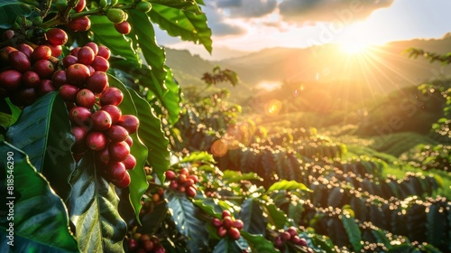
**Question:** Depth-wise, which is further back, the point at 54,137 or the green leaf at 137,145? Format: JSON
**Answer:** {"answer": "green leaf at 137,145"}

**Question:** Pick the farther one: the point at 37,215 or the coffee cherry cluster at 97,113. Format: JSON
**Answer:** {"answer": "coffee cherry cluster at 97,113"}

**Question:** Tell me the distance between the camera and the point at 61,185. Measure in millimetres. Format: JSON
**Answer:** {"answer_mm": 234}

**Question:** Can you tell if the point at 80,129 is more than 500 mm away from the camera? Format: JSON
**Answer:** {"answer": false}

